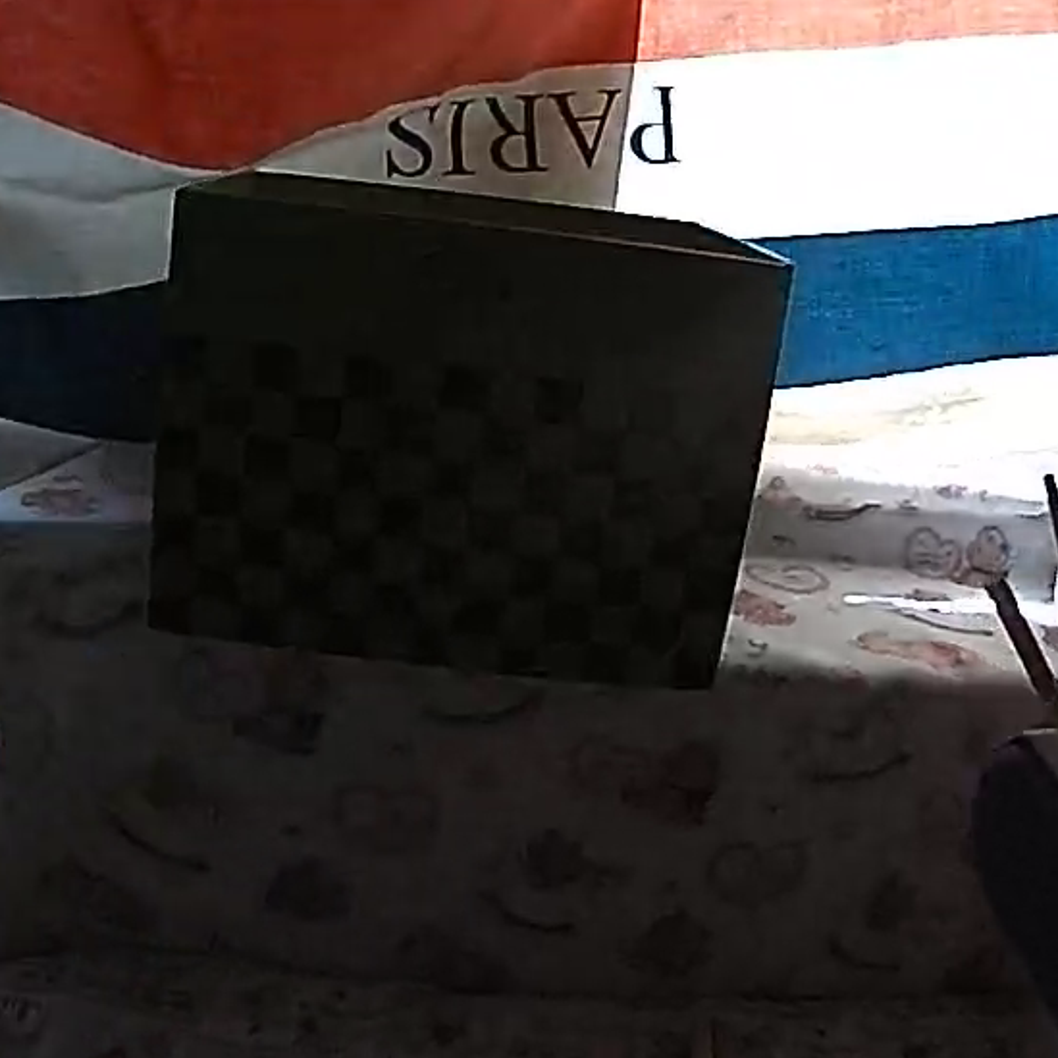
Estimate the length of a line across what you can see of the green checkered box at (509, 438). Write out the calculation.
Real span ≈ 17.1 cm
Opposite edges: (160, 396), (757, 469)
Apparent span = √((757 - 160)² + (469 - 396)²) = 601 px
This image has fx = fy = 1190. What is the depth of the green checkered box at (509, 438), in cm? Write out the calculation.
Depth = focal length × real span / apparent span = 1190 × 17.1 / 601 = 33.9 cm
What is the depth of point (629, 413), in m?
0.329
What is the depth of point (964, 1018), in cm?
38.2
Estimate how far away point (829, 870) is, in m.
0.387
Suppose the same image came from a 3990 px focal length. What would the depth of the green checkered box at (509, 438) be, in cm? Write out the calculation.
Depth = focal length × real span / apparent span = 3990 × 17.1 / 601 = 113.5 cm
